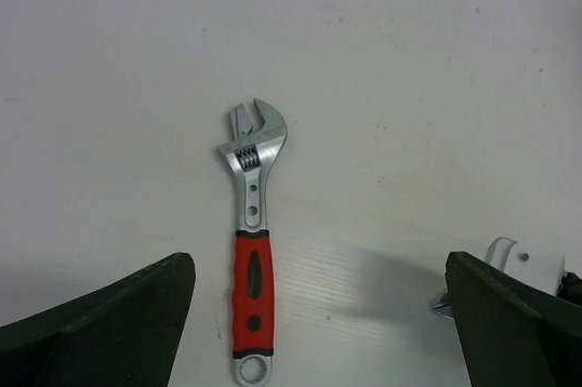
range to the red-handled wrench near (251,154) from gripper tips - 9.8 inches
